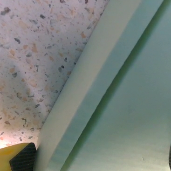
The sheet at pixel x=151, y=91 is located 4.1 centimetres from the end effector's fingertips.
